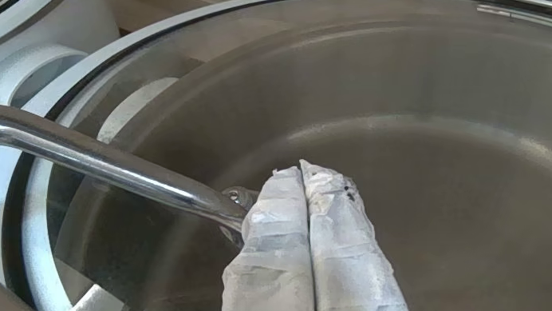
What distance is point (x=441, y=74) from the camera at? About 33.7 cm.
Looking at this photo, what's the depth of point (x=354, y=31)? About 33.4 cm.
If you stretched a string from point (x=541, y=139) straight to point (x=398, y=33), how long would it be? About 10.7 cm.
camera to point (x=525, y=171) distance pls About 30.1 cm.
